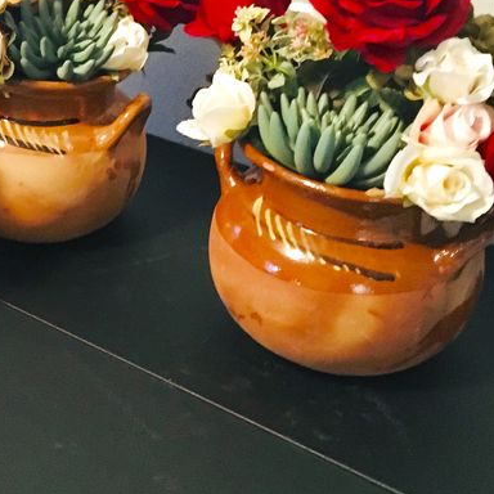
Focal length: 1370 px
Longest visible extent of the glazed terracotta pot seen at (340, 269)?
=> 174 millimetres
